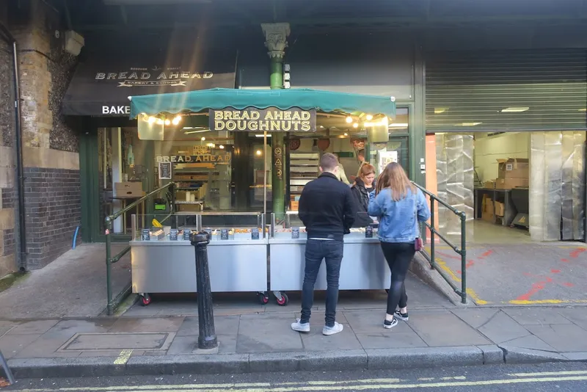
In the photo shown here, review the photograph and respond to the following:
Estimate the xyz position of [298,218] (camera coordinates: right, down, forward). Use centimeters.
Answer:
(6, 29, 536)

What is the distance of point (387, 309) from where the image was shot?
4660 mm

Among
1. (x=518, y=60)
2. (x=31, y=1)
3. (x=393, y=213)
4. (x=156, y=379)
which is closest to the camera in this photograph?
(x=156, y=379)

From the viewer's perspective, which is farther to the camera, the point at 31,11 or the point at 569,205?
the point at 569,205

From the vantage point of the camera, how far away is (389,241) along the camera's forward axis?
4.49 m

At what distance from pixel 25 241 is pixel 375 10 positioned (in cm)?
699

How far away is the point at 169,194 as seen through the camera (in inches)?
331

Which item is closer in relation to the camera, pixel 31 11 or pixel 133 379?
pixel 133 379

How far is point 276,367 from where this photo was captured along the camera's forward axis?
3.80 metres

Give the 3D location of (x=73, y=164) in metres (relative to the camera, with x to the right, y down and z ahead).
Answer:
(-4.08, -0.59, 7.77)

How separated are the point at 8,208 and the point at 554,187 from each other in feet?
31.7

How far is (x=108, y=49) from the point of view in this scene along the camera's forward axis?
26.5ft

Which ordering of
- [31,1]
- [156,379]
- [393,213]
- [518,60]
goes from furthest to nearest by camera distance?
[518,60], [31,1], [393,213], [156,379]

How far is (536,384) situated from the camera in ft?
11.6

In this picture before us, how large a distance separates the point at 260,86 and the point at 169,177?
2756 millimetres

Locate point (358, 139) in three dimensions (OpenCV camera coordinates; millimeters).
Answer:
(1286, -1112, 8305)

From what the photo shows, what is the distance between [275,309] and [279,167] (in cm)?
346

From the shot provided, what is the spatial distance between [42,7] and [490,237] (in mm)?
9323

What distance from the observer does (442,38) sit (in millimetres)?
7777

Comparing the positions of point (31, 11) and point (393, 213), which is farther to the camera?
point (31, 11)

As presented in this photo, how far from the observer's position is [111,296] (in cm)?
504

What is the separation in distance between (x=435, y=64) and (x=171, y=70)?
16.1 ft

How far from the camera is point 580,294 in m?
5.57
